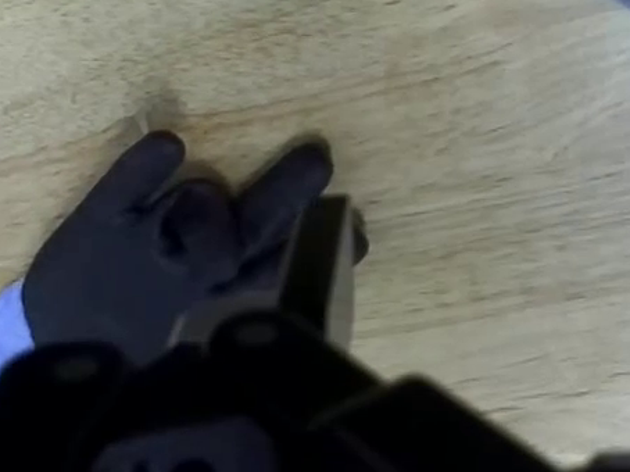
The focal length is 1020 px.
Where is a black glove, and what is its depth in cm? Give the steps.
Pixel: (153, 249)
Opposite edges: (102, 175), (232, 291)
Size in pixels = √((232 − 102)² + (291 − 175)²) = 174 px
Real size ≈ 6.5 cm
Distance = focal length × real size / size in pixels = 1020 × 6.5 / 174 = 38.1 cm
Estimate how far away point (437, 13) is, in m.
0.36
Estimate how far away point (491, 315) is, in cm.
39.7
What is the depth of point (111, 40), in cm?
38.1
